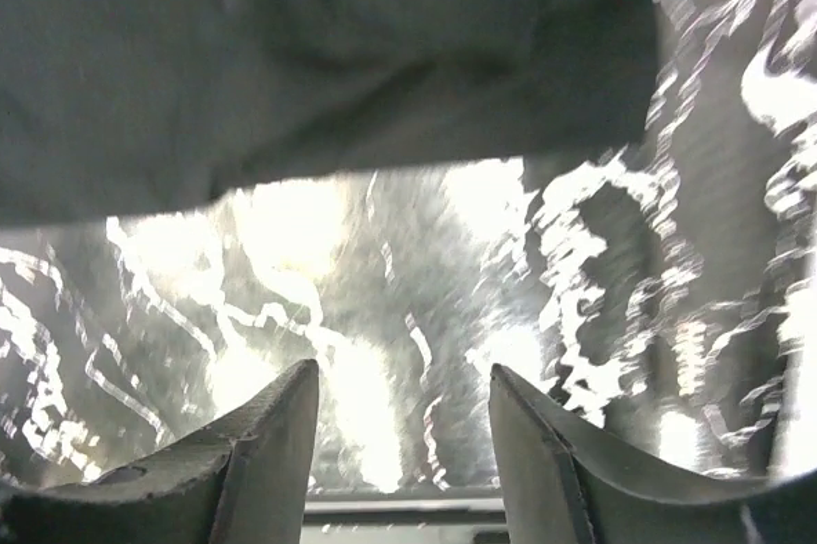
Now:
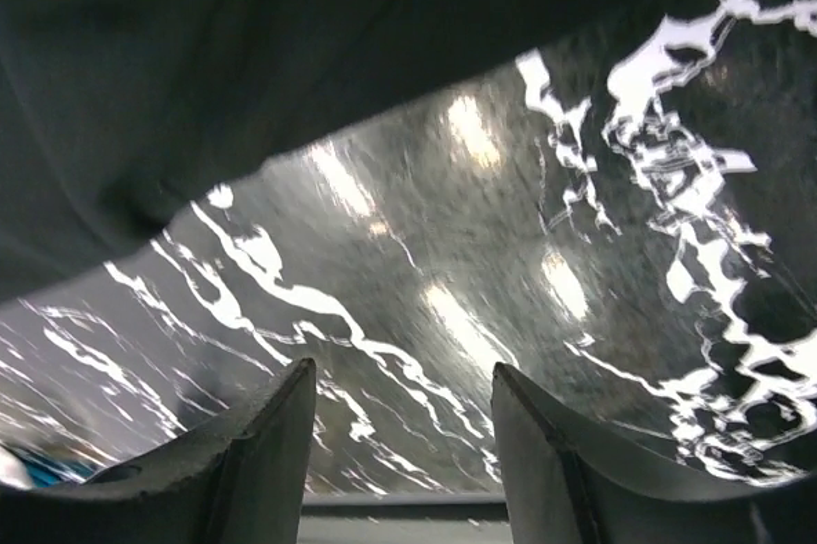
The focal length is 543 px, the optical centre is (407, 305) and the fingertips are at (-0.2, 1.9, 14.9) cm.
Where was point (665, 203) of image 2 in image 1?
[551, 267]
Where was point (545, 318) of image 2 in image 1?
[461, 329]
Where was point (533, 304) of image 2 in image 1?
[456, 318]
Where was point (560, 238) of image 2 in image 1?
[488, 275]
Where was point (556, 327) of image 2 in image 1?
[465, 338]
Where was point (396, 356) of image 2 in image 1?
[335, 349]
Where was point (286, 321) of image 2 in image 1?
[258, 302]
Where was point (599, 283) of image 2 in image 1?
[501, 310]
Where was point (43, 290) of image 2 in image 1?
[19, 229]
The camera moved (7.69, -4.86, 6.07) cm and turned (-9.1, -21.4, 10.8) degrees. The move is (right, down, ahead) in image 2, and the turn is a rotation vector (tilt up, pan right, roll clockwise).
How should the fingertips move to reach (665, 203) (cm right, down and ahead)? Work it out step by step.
Same point in image 1: (551, 267)
Lens distortion: small
Without the rotation = (551, 267) rotated by (9.1, 21.4, -10.8) degrees = (791, 106)
Disparity in x = 791 - 665 = 126 px
Pixels from centre = 791 - 407 = 384 px
Depth = (focal length · move right - pixels from centre · move ahead) / disparity = (543 · 7.69 - 384 · 6.07) / 126 = (4175.67 - 2330.88) / 126 = 1844.79 / 126 = 14.6 cm
Right of the camera = (x - centre x) · depth / focal length = (665 - 407) · 14.6 / 543 = 6.9 cm
Down from the camera = (y - centre y) · depth / focal length = (203 - 305) · 14.6 / 543 = -2.7 cm
Offset = (right, down, depth) - fingertips = (6.9, -2.7, 14.6) - (-0.2, 1.9, 14.9) = (7.1, -4.6, -0.3) cm
Between the fingers? no
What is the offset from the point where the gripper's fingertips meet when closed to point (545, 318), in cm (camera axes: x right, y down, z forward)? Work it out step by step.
Same point in image 1: (461, 329)
Lens distortion: small
Without the rotation = (461, 329) rotated by (9.1, 21.4, -10.8) degrees = (680, 207)
Disparity in x = 680 - 545 = 135 px
Pixels from centre = 680 - 407 = 273 px
Depth = (focal length · move right - pixels from centre · move ahead) / disparity = (543 · 7.69 - 273 · 6.07) / 135 = (4175.67 - 1657.11) / 135 = 2518.56 / 135 = 18.7 cm
Right of the camera = (x - centre x) · depth / focal length = (545 - 407) · 18.7 / 543 = 4.8 cm
Down from the camera = (y - centre y) · depth / focal length = (318 - 305) · 18.7 / 543 = 0.4 cm
Offset = (right, down, depth) - fingertips = (4.8, 0.4, 18.7) - (-0.2, 1.9, 14.9) = (5.0, -1.5, 3.8) cm
Between the fingers? no
